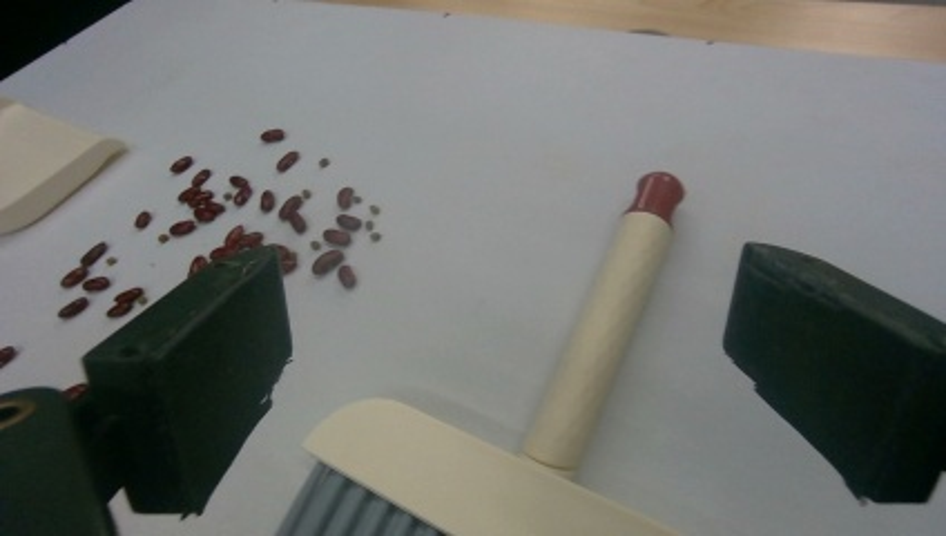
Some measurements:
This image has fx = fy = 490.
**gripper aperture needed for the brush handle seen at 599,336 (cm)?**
The width of the brush handle seen at 599,336 is 2.2 cm.

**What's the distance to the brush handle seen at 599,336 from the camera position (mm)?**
Along the camera's viewing axis, the brush handle seen at 599,336 is 199 mm out.

